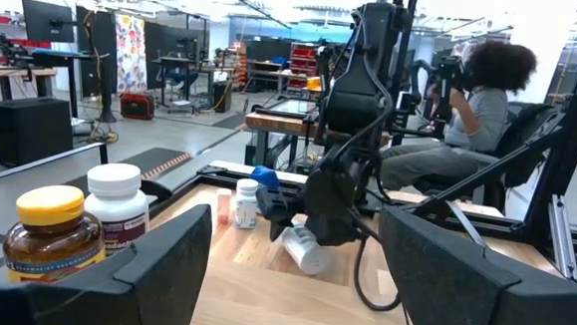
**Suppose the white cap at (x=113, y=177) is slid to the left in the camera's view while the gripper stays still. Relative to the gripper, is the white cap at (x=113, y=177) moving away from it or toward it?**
Away from it.

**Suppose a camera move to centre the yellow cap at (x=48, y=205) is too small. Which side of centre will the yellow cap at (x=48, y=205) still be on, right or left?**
Left.

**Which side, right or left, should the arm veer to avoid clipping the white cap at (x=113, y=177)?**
Right.

